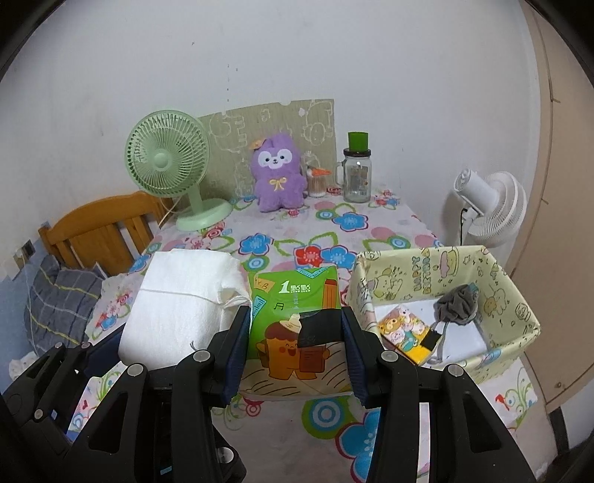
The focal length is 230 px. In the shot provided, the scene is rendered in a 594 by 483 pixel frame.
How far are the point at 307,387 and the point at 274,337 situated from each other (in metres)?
0.03

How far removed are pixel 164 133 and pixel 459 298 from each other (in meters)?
0.59

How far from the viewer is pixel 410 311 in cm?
25.1

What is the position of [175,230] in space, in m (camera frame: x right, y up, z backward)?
(-0.338, 0.069, -0.581)

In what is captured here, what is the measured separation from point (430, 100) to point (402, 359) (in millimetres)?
807

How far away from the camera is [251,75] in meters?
0.49

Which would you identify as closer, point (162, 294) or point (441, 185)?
point (162, 294)

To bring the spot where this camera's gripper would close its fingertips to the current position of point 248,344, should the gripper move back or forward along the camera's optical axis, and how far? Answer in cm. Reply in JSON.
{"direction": "back", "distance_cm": 3.0}

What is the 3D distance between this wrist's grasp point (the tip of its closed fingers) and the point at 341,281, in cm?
24.1

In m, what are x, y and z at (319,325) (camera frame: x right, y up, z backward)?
(0.011, -0.033, -0.103)

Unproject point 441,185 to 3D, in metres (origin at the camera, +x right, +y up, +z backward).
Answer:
(0.542, 0.257, -0.697)

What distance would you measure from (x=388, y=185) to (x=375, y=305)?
1.820 feet

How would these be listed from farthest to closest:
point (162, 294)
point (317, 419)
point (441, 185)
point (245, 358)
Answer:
1. point (441, 185)
2. point (317, 419)
3. point (162, 294)
4. point (245, 358)

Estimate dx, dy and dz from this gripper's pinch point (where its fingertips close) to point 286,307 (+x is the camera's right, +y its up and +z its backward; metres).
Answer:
(-0.005, 0.011, 0.019)

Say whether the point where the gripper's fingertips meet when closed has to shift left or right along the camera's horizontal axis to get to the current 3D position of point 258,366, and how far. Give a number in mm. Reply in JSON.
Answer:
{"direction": "left", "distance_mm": 18}

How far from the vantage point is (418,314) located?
27.1 cm

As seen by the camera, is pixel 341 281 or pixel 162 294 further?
pixel 341 281

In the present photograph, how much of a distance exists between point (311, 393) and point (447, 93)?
0.88 m

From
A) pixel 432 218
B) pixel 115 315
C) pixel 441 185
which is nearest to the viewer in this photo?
pixel 115 315

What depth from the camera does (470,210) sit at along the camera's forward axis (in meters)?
0.59

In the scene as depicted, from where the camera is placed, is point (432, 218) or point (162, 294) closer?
point (162, 294)

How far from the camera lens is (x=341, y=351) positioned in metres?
0.09

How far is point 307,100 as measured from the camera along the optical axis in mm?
544

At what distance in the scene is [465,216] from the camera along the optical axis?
23.74 inches

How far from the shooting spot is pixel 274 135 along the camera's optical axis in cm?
60.2

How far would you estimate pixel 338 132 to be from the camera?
0.60 meters

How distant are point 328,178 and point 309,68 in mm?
351
